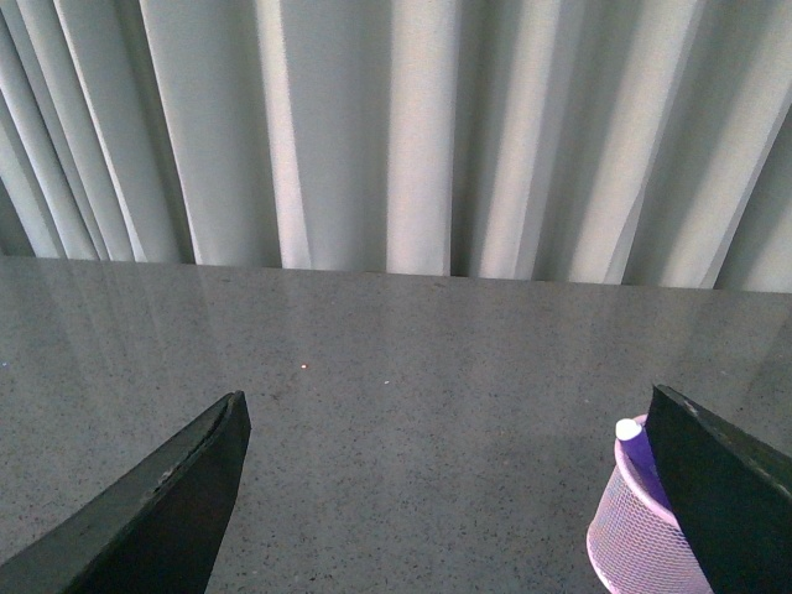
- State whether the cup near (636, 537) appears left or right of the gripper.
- Right.
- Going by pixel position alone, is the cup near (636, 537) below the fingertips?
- Yes.
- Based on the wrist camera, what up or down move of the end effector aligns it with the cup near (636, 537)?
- 0.188 meters down.
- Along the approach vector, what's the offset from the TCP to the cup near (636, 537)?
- 0.099 meters.
